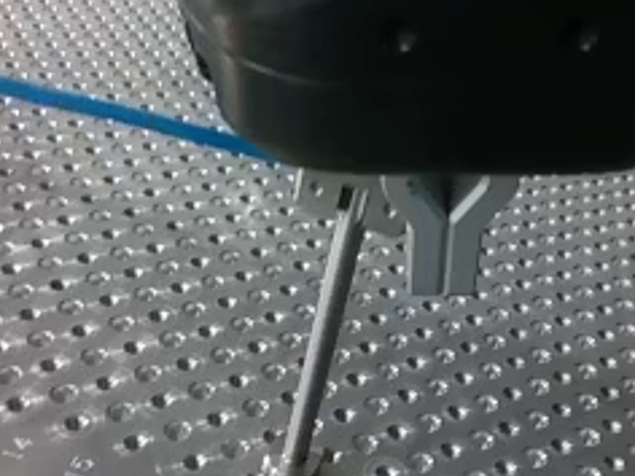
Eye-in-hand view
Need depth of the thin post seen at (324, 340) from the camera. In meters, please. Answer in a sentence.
Along the camera's viewing axis, the thin post seen at (324, 340) is 0.237 m out.
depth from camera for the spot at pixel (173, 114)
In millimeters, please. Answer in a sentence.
The estimated depth of the spot at pixel (173, 114) from the camera is 462 mm.
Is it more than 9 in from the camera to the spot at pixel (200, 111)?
Yes
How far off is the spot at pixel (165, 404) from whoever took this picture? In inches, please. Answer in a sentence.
In this image, the depth of the spot at pixel (165, 404) is roughly 11.3 in.
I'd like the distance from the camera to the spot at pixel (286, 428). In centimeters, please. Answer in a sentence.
Seen from the camera, the spot at pixel (286, 428) lies at a depth of 28.4 cm.
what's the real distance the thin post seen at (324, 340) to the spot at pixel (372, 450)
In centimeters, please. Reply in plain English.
Straight-line distance, the thin post seen at (324, 340) to the spot at pixel (372, 450): 6.8 cm.
